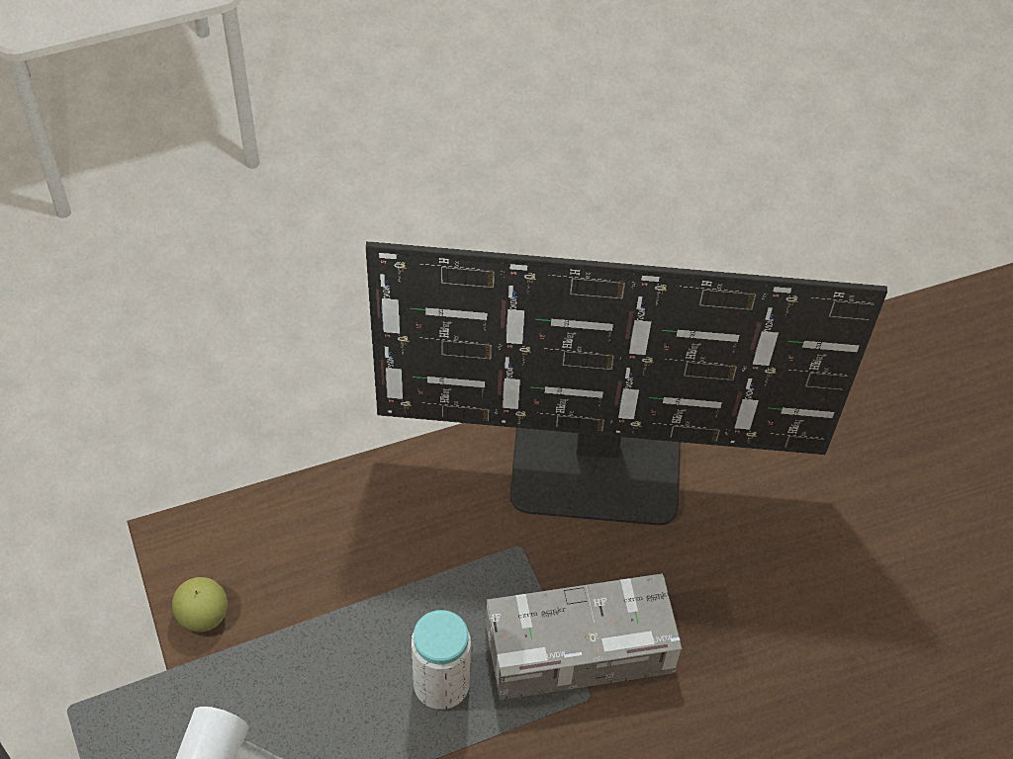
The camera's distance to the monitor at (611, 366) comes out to 2.0 m.
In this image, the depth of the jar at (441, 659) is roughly 1.9 m.
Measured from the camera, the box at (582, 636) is 2.0 m away.
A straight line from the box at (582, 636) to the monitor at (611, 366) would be 0.3 m long.
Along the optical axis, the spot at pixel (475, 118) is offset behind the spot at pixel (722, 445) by 1.3 m.
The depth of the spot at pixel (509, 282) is 1.9 m.
